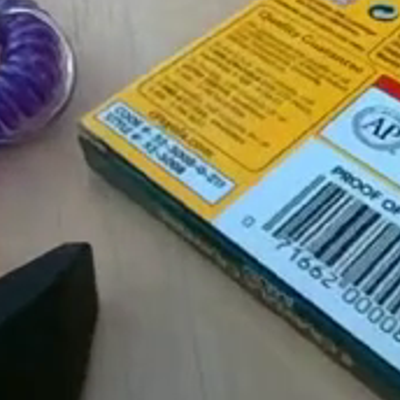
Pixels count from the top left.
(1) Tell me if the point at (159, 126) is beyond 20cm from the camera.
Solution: no
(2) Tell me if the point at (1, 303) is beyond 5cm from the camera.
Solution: yes
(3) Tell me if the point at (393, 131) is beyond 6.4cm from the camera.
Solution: yes
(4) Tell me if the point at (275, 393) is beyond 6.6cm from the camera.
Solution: yes
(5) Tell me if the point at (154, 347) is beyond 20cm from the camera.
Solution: no
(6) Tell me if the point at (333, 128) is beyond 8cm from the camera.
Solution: yes
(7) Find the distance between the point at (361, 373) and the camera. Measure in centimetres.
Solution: 10.3
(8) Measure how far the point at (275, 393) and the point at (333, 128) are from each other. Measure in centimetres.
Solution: 4.3
